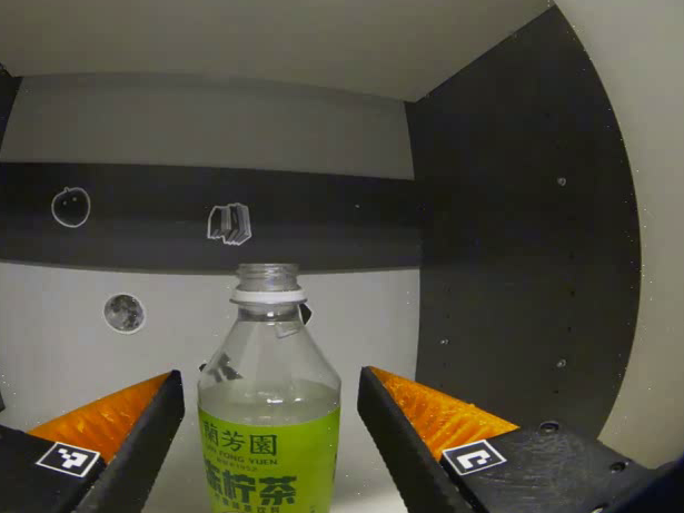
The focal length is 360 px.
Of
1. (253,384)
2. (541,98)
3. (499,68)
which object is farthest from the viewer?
(499,68)

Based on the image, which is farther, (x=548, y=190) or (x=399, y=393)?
(x=548, y=190)

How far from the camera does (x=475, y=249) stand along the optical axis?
327mm

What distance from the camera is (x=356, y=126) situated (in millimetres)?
375

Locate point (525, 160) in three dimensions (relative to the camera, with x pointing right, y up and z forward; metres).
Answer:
(0.155, 0.082, 0.259)

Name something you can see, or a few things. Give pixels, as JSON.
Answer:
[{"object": "clear glossy plastic bottle", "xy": [267, 412]}]

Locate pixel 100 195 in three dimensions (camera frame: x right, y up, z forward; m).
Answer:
(-0.216, 0.058, 0.267)

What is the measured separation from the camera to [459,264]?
348mm

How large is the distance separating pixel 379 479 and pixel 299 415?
0.399 metres

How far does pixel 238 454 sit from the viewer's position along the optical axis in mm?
109

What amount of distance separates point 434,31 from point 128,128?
30.4 cm

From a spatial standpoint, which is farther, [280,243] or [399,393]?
[280,243]

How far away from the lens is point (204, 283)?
1.021ft

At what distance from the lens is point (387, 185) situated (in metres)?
0.388

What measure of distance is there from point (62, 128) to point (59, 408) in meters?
0.327

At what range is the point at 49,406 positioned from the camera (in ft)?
0.803

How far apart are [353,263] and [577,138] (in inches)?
9.99

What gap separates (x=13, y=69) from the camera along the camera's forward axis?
0.194m
